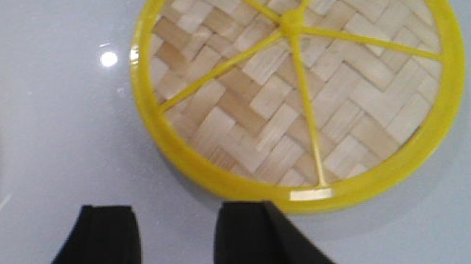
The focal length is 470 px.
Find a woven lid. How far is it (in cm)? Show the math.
Location: (298, 48)
Endpoints: (137, 30), (460, 98)
Apparent span = √((460 - 137)² + (98 - 30)²) = 330 px
Real span ≈ 21.6 cm
Depth = focal length × real span / apparent span = 470 × 21.6 / 330 = 30.8 cm
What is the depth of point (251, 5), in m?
0.319
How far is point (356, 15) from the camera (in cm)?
30.7
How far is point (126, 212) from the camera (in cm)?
10.6
